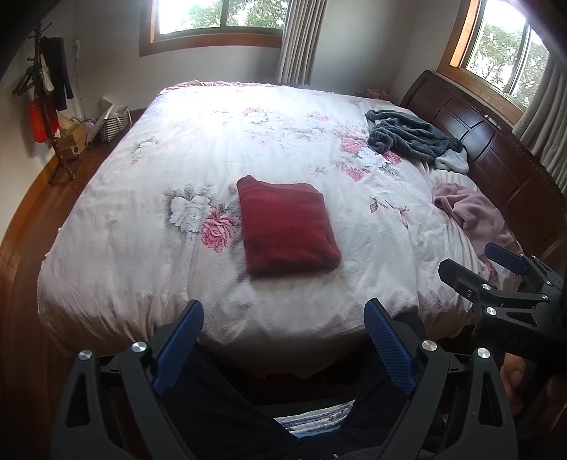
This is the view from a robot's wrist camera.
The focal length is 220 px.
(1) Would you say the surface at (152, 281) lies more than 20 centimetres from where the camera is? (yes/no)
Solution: Yes
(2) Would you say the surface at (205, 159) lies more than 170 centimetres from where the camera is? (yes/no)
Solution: No
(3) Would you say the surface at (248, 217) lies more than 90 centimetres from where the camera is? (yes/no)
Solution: No
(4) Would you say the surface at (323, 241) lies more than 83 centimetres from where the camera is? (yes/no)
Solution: No
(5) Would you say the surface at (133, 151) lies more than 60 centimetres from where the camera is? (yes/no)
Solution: Yes
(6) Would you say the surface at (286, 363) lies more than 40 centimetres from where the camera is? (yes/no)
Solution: Yes
